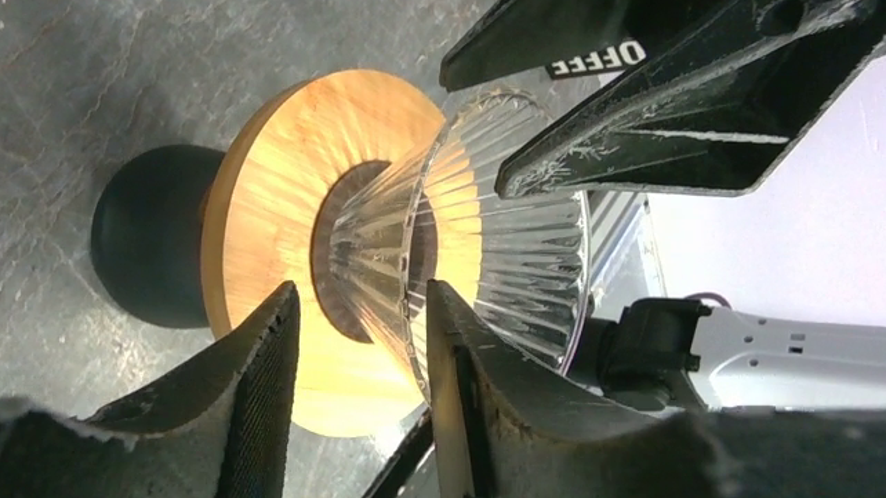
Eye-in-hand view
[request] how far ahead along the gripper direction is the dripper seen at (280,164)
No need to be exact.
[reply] Around 4 centimeters to go.
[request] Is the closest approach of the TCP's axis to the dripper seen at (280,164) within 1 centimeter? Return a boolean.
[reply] False
